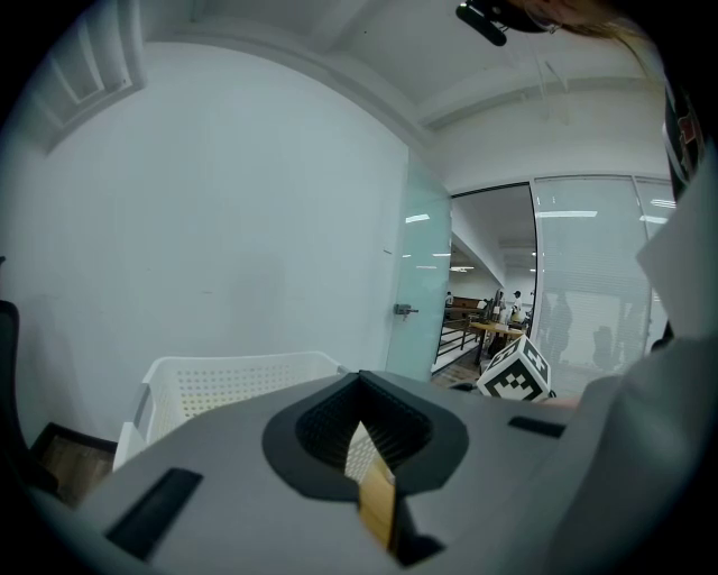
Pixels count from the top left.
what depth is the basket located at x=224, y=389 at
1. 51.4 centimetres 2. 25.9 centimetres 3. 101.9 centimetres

2.

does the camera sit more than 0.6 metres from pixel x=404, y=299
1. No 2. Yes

2.

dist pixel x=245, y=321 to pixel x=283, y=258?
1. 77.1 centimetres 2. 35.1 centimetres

2.

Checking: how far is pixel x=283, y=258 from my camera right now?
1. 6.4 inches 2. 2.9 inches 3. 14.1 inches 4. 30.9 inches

4.

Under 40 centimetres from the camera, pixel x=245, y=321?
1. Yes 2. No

2.

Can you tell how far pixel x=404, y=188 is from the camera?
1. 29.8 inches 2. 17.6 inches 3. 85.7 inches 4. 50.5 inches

4.

